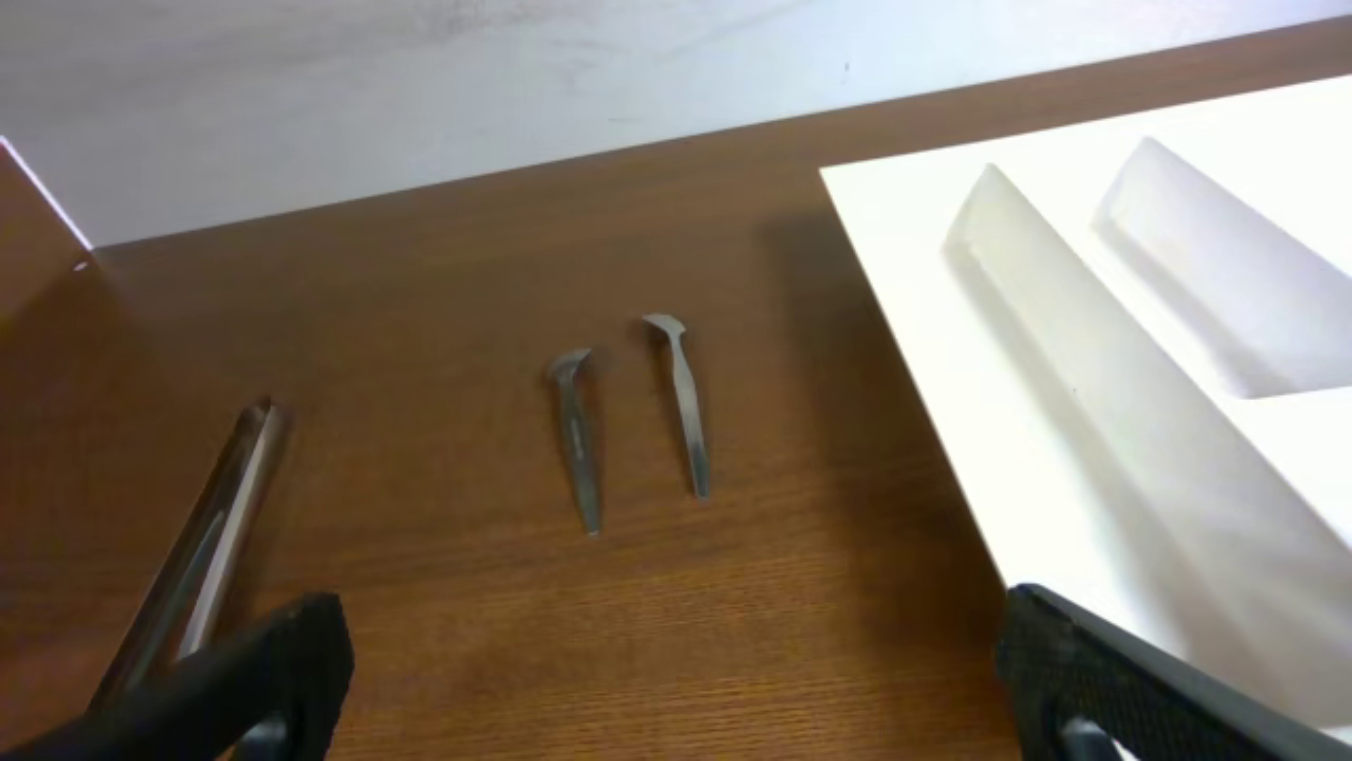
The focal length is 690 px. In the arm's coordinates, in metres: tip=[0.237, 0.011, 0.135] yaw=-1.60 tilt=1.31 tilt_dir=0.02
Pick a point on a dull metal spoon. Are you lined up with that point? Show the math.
Dull metal spoon: pixel (565, 366)
Spot straight below the gripper: below the image
Offset right in the image ≈ -0.087 m
Offset up in the image ≈ 0.239 m
Image right, in the arm's axes = (cos(yaw), sin(yaw)) = (cos(-1.60), sin(-1.60)) = (-0.029, -1.000)
Image up, in the arm's axes = (-sin(yaw), cos(yaw)) = (1.000, -0.029)
Move = offset right × image right + offset up × image up = -0.087 × (-0.029, -1.000) + 0.239 × (1.000, -0.029) = (0.242, 0.080) m
Target = tip + move = (0.237, 0.011) + (0.242, 0.080) = (0.479, 0.091) m
Distance to move = √(0.242² + 0.080²) = 0.255 m
Lined up (within 0.02 m)? 0.255 ≥ 0.02, so no
